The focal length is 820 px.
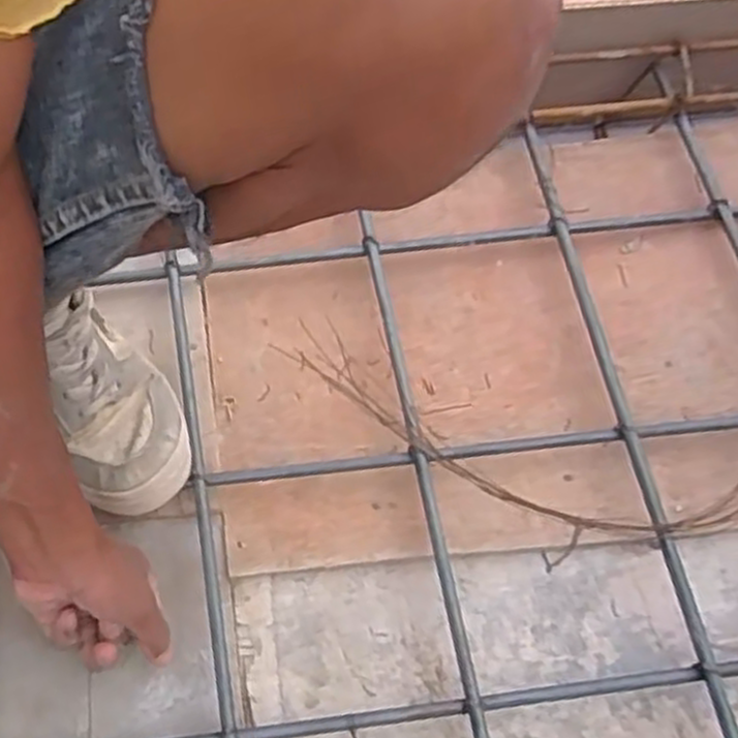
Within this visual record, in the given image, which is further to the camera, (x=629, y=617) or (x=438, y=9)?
(x=629, y=617)

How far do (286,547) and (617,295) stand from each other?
0.369 metres

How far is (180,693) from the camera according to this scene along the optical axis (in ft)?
1.789

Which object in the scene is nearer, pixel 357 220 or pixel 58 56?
pixel 58 56

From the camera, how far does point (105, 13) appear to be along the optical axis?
0.985 feet

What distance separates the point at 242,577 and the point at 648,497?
30.4cm

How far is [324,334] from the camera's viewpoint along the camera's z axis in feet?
2.249

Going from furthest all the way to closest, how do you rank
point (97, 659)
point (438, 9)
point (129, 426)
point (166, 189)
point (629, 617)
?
point (629, 617) → point (129, 426) → point (97, 659) → point (166, 189) → point (438, 9)

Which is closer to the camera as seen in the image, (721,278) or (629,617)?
(629,617)

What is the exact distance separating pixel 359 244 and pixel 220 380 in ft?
0.552

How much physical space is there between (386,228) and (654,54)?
12.67 inches

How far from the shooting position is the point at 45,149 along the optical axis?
1.068ft

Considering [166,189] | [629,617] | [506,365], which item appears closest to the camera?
[166,189]

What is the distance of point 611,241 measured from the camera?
78.4cm

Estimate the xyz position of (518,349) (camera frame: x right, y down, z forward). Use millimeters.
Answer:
(117, -14, 714)

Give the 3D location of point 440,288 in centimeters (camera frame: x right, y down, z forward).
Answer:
(5.5, -6.6, 72.3)

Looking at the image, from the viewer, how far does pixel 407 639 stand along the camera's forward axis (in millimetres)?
599

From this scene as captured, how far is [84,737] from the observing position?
1.686ft

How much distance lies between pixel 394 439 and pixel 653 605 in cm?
22.2

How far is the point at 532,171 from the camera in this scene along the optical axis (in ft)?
2.515

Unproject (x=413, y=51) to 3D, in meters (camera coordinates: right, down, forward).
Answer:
(0.011, -0.097, 0.266)

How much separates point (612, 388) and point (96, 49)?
0.493 metres

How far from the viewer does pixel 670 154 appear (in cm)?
83.5
